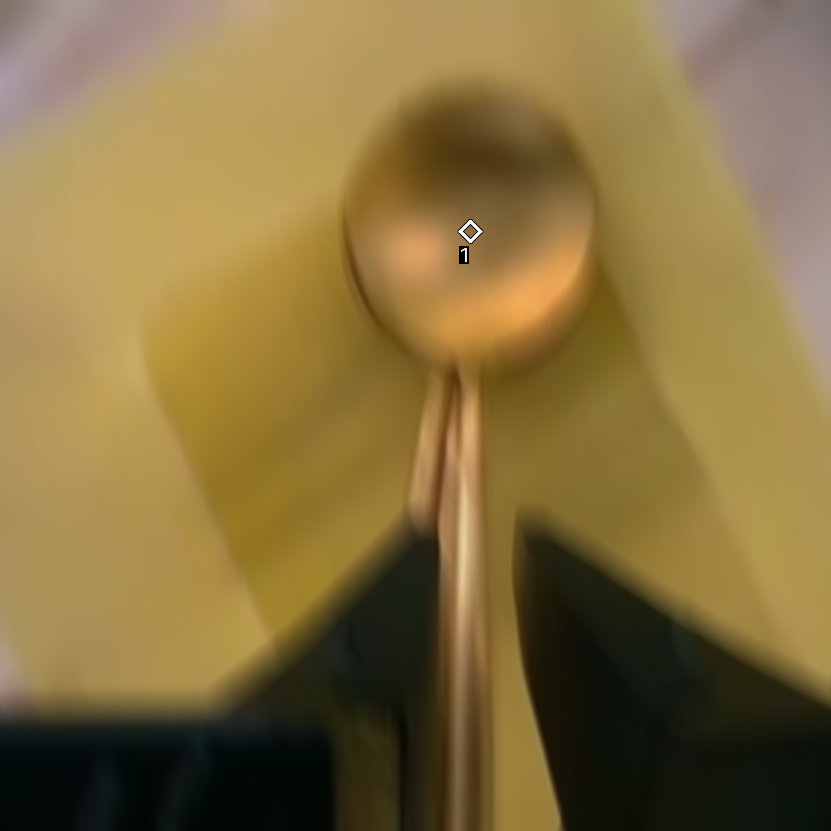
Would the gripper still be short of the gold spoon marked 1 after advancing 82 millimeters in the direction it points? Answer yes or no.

no

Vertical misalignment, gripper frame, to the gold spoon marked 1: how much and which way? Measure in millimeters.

up: 41 millimeters

